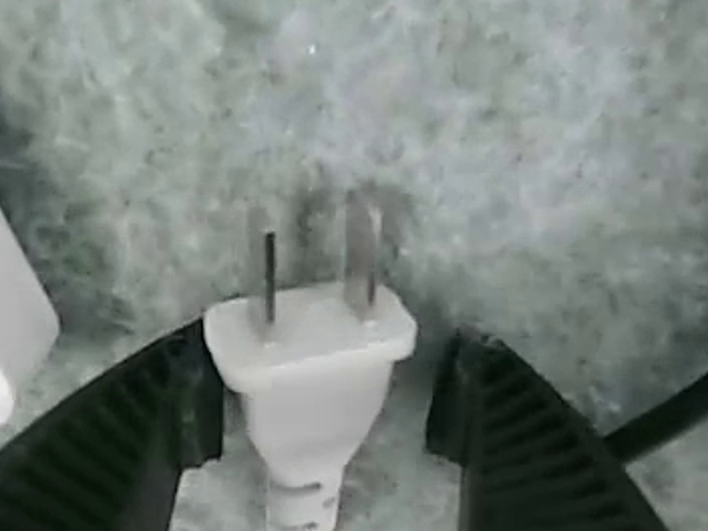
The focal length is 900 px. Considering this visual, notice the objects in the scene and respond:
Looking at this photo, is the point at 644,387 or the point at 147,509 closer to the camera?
the point at 147,509

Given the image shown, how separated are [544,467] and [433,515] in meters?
0.042

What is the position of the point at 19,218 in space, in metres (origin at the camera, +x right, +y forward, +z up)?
(-0.042, 0.110, 0.006)

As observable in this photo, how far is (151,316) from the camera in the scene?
0.389 feet

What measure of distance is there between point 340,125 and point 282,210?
0.013 meters

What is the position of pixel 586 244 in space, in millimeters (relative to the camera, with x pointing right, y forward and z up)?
(29, 115, 3)

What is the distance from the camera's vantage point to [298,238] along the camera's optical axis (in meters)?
0.113

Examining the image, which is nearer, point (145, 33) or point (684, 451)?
point (145, 33)

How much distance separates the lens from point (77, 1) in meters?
0.097

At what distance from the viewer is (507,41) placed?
0.101 m

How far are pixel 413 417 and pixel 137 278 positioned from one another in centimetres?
4.3

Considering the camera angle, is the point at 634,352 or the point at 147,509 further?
the point at 634,352

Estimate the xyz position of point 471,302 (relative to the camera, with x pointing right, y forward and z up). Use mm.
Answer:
(15, 119, -5)

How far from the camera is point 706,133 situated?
0.107 meters

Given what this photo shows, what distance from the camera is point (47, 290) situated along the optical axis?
0.116 meters

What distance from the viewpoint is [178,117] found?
0.104 m

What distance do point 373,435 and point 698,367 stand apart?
0.044 m

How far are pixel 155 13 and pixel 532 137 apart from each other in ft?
0.149

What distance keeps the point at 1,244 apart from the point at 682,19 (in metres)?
0.081

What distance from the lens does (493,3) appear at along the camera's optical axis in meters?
0.099

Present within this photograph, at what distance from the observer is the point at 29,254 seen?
0.113 m
